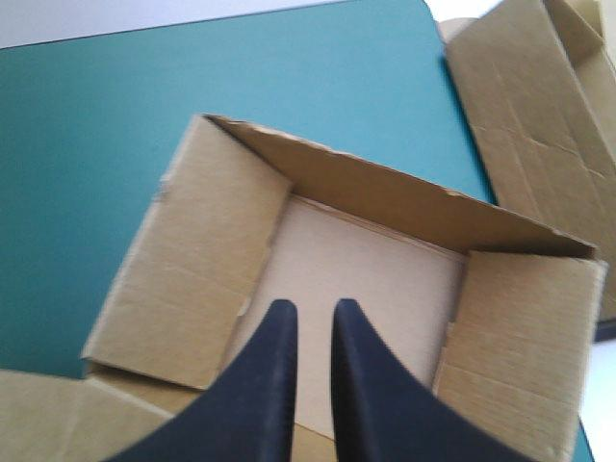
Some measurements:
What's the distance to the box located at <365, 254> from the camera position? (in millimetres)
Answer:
410 mm
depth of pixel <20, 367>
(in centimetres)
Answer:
38.4 cm
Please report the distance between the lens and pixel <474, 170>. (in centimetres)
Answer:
44.2 cm
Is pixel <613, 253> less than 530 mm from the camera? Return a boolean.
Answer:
true
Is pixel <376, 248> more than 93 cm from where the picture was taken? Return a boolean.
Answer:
false
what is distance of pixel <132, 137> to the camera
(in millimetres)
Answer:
452 mm
